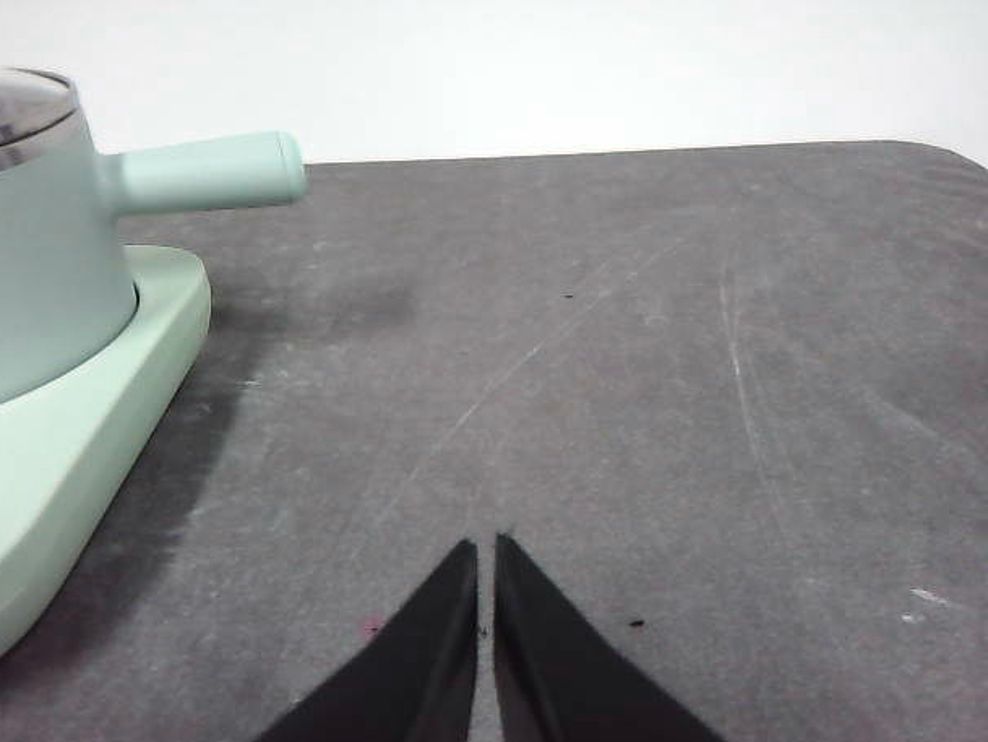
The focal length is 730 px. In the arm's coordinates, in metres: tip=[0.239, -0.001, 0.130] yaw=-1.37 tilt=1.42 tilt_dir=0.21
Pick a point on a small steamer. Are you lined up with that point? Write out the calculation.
Small steamer: at (25, 276)
Spot straight below the gripper: below the picture
Error right in the picture ≈ -0.167 m
Error up in the picture ≈ 0.159 m
Picture right, in the arm's axes = (cos(yaw), sin(yaw)) = (cos(-1.37), sin(-1.37)) = (0.199, -0.980)
Picture up, in the arm's axes = (-sin(yaw), cos(yaw)) = (0.980, 0.199)
Move = error right · picture right + error up · picture up = -0.167 · (0.199, -0.980) + 0.159 · (0.980, 0.199) = (0.123, 0.195) m
Target = tip + move = (0.239, -0.001) + (0.123, 0.195) = (0.362, 0.194) m
Distance to move = √(0.123² + 0.195²) = 0.231 m
Lined up (within 0.02 m)? 0.231 ≥ 0.02, so no
